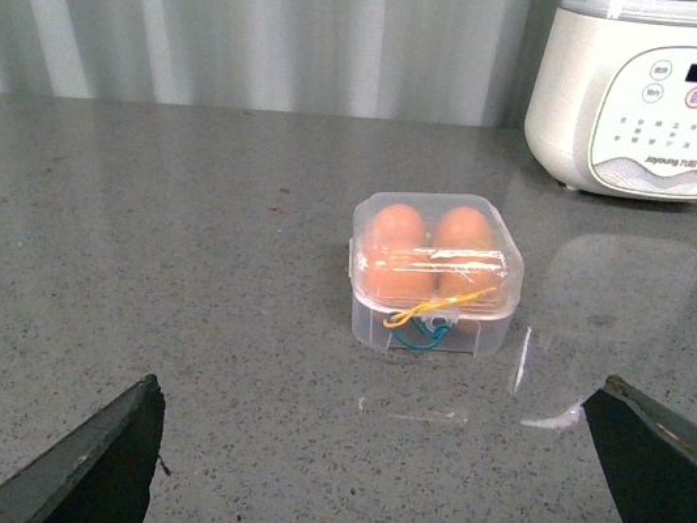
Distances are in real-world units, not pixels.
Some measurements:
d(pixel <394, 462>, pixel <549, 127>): 43cm
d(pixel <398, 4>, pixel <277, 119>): 22cm
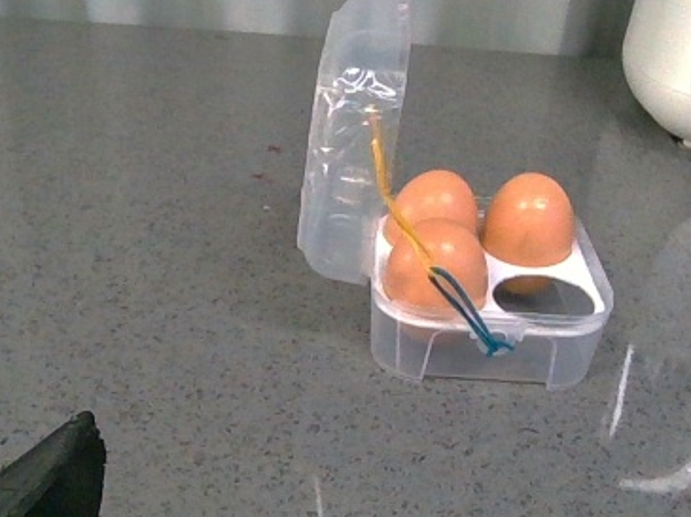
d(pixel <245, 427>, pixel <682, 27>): 42cm
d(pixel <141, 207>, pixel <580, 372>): 26cm
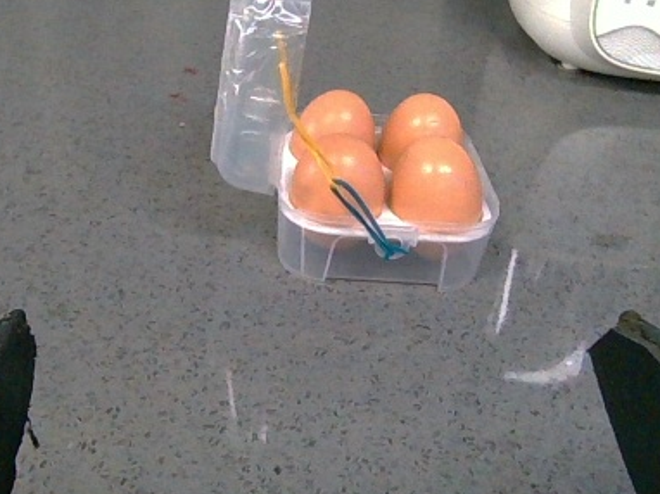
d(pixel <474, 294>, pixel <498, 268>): 3cm
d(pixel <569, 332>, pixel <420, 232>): 8cm
